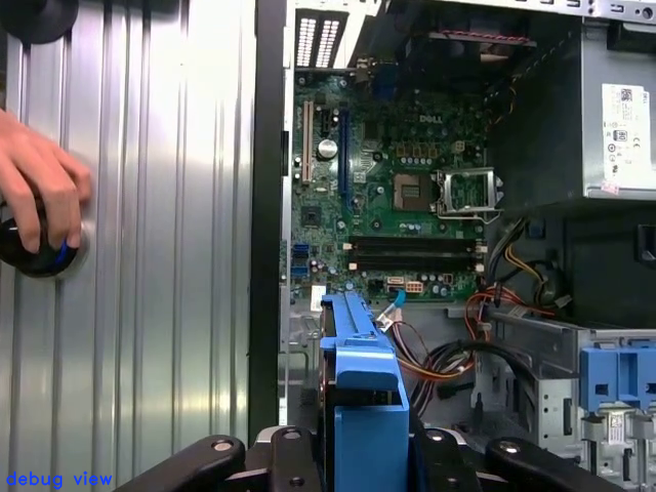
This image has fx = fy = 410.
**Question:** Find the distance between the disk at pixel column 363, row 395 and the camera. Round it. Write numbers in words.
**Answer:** twelve centimetres

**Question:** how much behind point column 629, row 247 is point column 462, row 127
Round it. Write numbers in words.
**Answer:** seven centimetres

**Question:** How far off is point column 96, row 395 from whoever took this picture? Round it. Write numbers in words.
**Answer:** forty-two centimetres

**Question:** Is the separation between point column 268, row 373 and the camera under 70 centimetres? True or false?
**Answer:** true

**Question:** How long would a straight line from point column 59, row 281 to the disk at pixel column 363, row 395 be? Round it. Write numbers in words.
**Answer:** forty-two centimetres

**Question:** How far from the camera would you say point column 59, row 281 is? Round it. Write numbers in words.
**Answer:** forty-two centimetres

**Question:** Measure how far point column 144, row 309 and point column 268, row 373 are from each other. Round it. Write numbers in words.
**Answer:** twenty-two centimetres

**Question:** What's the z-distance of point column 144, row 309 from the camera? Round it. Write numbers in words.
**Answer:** forty-three centimetres

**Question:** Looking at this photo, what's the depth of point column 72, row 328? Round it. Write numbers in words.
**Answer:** forty-two centimetres

